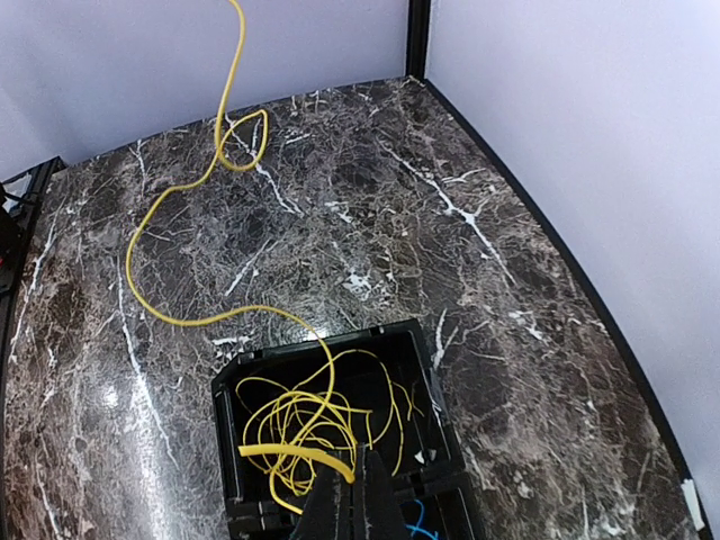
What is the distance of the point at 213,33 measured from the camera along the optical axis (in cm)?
52.5

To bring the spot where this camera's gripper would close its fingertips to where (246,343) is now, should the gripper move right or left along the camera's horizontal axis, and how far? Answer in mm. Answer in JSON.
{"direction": "left", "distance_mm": 102}

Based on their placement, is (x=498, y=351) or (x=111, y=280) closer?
(x=498, y=351)

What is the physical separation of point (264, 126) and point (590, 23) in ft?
1.56

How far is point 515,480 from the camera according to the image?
0.931 feet

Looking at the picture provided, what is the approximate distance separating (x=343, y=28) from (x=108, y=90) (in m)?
0.43

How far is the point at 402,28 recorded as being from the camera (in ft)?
2.04

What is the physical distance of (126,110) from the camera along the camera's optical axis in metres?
0.57

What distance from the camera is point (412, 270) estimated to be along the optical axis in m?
0.41

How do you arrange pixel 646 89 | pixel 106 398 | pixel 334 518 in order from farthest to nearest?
pixel 106 398, pixel 646 89, pixel 334 518

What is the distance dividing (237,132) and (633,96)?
538 millimetres

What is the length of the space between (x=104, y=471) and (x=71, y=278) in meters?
0.26

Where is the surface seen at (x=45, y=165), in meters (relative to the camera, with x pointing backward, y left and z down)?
(-0.567, 0.588, -0.203)

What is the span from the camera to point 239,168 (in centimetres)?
51.2

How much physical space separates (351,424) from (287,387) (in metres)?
0.07

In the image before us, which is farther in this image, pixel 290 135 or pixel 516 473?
pixel 290 135

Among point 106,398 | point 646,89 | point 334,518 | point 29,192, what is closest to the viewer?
point 334,518

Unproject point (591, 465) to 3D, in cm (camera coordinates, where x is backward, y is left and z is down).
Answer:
(-28.2, -22.7, 18.2)

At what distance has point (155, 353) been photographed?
0.36 metres

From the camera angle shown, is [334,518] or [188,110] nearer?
[334,518]

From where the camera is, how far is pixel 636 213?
0.32 meters

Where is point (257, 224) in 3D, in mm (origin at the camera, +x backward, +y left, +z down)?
(-454, 111, -56)

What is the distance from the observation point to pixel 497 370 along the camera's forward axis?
0.34 m

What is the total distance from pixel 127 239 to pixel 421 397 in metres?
0.41

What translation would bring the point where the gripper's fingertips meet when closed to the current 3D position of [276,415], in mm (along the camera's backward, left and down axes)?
(-216, 63, 71)

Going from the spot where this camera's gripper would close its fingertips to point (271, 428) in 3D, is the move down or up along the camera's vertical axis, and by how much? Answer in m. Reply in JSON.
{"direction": "down", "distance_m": 0.083}

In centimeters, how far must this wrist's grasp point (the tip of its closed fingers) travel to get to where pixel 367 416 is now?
24.0
